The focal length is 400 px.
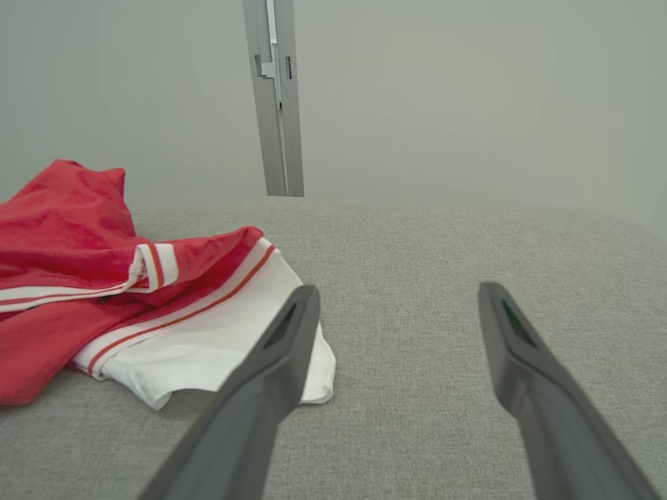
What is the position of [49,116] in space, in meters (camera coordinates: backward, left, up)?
(-0.816, 0.535, 0.253)

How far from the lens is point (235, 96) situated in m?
0.757

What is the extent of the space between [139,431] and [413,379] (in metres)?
0.155

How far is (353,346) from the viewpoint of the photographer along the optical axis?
0.268 meters

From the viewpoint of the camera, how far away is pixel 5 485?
20.4cm

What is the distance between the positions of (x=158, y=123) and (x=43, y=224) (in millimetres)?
561

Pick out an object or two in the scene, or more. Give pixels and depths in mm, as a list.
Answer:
- sleeve (206, 355): 237 mm

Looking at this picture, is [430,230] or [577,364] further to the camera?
[430,230]

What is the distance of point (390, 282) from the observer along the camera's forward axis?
0.328 metres

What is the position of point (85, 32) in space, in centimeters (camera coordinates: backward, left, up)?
(-73.6, 42.5, 37.4)

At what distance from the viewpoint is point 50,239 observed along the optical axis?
0.294 meters

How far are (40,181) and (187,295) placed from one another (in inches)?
6.49

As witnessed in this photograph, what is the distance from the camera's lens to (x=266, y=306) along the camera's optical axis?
0.965 ft

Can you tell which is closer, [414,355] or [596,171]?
[414,355]

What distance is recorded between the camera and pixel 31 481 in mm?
205

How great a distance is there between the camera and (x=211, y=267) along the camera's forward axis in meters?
0.283

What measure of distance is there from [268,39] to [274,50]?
0.019m

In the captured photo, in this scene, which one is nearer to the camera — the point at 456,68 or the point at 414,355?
the point at 414,355
